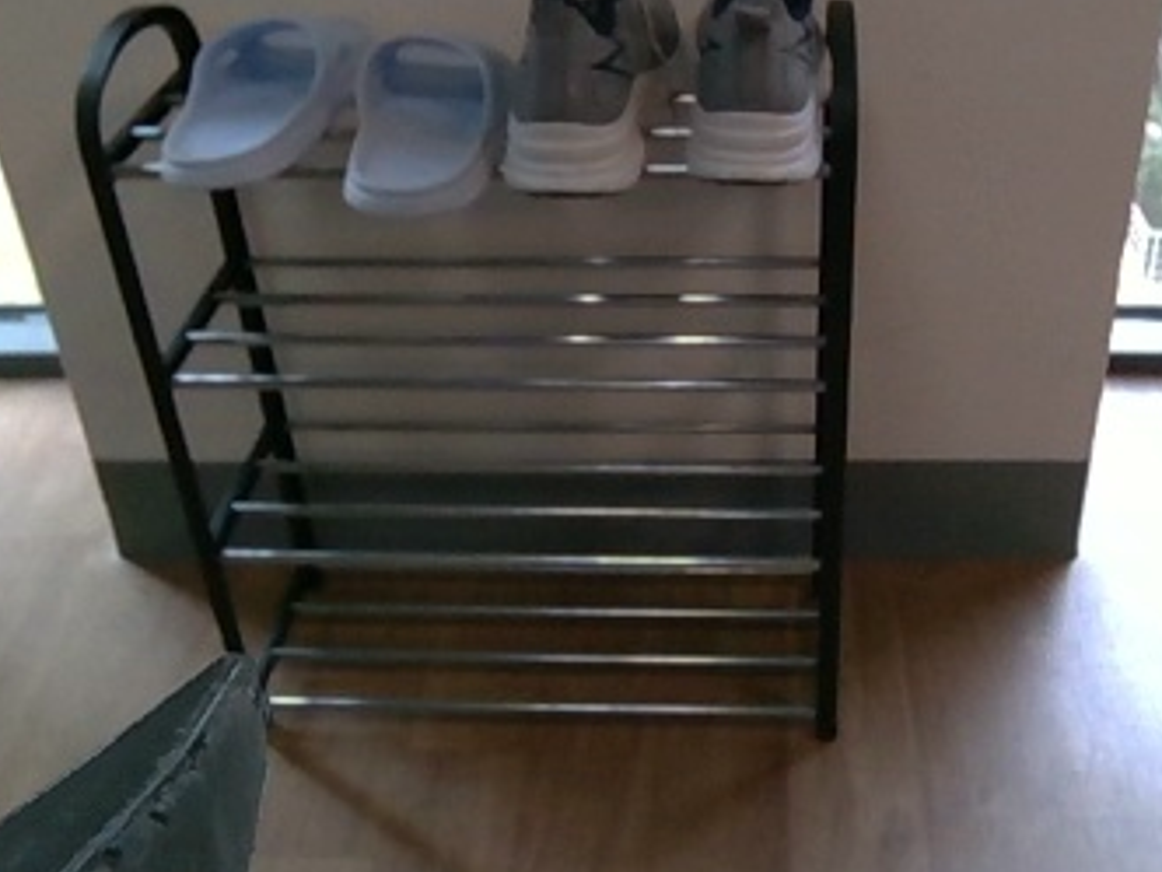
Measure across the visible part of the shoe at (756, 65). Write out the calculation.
Real size: about 7.6 cm
Edges: (699, 63), (821, 69)
Apparent size = sqrt((821 - 699)^2 + (69 - 63)^2) = 122 px
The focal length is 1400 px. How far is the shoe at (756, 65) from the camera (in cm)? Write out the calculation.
Distance from the camera = focal length * real size / apparent size = 1400 * 7.6 / 122 = 87.2 cm
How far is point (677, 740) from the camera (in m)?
1.105
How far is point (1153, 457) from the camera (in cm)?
143.3
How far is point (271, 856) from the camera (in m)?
1.011
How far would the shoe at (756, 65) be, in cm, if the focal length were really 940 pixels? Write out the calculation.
Distance from the camera = focal length * real size / apparent size = 940 * 7.6 / 122 = 58.6 cm
